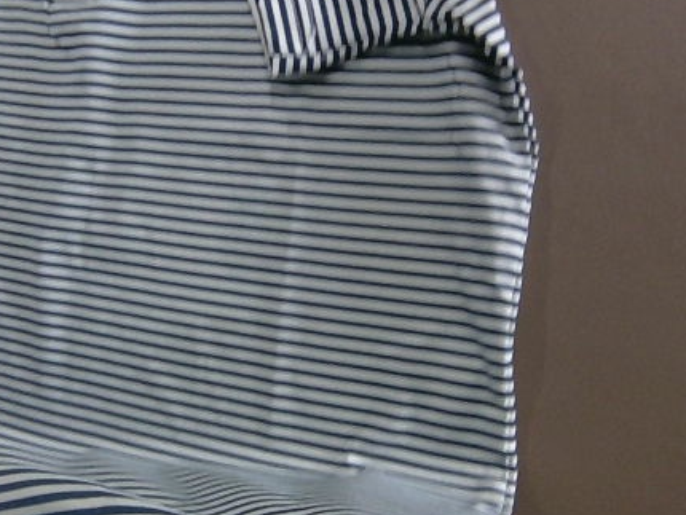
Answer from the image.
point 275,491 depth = 12 inches
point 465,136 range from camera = 13 inches
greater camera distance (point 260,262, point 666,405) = point 260,262
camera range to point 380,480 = 13 inches
